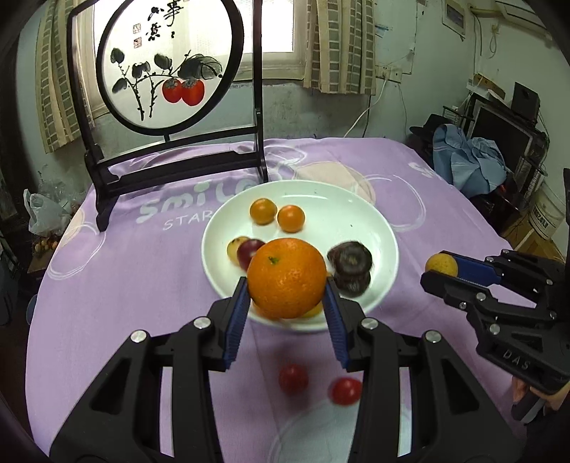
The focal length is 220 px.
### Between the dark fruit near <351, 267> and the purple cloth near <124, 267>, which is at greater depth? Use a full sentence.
When the dark fruit near <351, 267> and the purple cloth near <124, 267> are compared by camera distance, the farther is the purple cloth.

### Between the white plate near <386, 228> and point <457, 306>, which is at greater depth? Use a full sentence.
When the white plate near <386, 228> and point <457, 306> are compared by camera distance, the farther is the white plate near <386, 228>.

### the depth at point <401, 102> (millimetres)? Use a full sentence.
Along the camera's viewing axis, point <401, 102> is 972 mm out.

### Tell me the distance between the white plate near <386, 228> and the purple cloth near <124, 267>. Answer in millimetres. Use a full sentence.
The real-world distance between the white plate near <386, 228> and the purple cloth near <124, 267> is approximately 385 mm.

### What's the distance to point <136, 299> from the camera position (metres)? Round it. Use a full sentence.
The depth of point <136, 299> is 0.22 m.

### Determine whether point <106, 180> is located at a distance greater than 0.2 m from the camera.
yes

